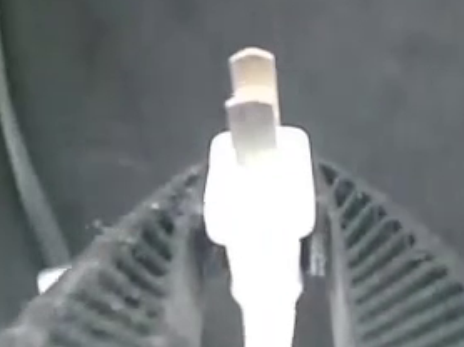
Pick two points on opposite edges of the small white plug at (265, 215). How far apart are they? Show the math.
Physical span ~ 1.7 cm
Edge pixels: (204, 215), (314, 215)
Apparent span = 314 - 204 = 110 px
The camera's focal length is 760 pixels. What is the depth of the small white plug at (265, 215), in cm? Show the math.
Depth = focal length * physical span / apparent span = 760 * 1.7 / 110 = 11.7 cm
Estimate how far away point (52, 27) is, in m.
0.16
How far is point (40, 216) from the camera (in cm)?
16.3
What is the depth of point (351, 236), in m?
0.11
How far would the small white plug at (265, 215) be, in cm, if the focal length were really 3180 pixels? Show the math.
Depth = focal length * physical span / apparent span = 3180 * 1.7 / 110 = 49.1 cm
